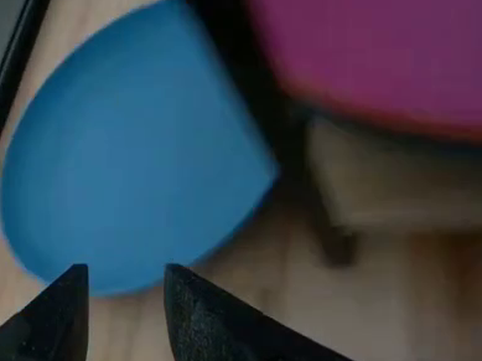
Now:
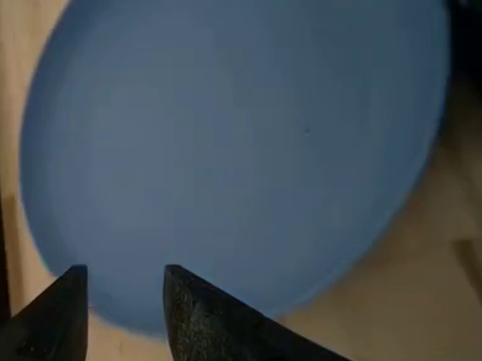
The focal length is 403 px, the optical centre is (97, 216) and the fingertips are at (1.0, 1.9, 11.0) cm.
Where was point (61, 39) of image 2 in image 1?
[76, 59]
